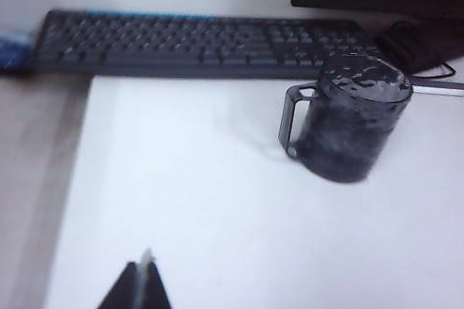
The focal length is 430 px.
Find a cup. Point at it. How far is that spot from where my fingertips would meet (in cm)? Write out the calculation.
Where the fingertips would meet: at (143, 276), depth ≈ 9.5 cm
Cup: at (346, 119), depth ≈ 37.6 cm
Forward = object depth - fingertip depth = 37.6 - 9.5 = 28.1 cm
Right of the fingertips ≈ 14.9 cm
Down from the fingertips ≈ -2.4 cm
Total distance = √(forward² + right² + down²) = √(28.1² + 14.9² + (-2.4)²) = 31.9 cm
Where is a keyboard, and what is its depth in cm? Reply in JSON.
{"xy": [197, 45], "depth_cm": 53.7}
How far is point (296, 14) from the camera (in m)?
0.63
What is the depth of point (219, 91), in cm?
50.3
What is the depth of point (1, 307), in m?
0.33
